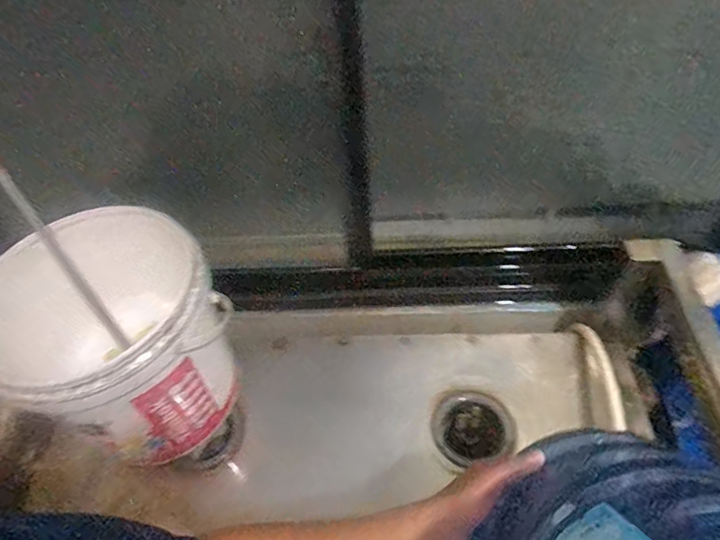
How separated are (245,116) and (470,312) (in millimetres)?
538

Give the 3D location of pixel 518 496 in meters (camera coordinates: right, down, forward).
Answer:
(0.157, 0.225, 0.501)

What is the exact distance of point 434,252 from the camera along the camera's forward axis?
3.199 feet

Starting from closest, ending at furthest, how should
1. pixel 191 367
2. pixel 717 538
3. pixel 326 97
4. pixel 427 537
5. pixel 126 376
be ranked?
pixel 717 538
pixel 427 537
pixel 126 376
pixel 191 367
pixel 326 97

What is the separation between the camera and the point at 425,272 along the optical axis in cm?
98.4

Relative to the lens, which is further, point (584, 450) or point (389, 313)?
point (389, 313)

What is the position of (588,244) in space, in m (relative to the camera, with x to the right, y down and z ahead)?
(0.414, -0.046, 0.930)

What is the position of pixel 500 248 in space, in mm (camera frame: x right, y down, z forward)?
(266, -40, 967)

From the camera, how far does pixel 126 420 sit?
66.4 centimetres

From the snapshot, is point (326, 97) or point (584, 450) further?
point (326, 97)

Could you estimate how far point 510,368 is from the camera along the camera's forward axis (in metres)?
0.924

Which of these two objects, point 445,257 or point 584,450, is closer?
point 584,450

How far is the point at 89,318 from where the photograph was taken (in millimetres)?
817

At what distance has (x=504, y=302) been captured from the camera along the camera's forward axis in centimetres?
96.8

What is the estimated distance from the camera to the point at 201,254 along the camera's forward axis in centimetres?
67.7

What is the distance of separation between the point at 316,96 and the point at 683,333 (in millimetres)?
646

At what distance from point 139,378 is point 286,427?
1.216ft

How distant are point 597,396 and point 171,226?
74.1 centimetres

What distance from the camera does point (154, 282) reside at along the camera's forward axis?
856 millimetres

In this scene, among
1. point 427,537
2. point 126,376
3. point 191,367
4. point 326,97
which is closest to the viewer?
point 427,537

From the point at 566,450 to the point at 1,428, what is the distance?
3.894 feet

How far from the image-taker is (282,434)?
0.908 metres

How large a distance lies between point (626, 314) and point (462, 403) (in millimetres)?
297
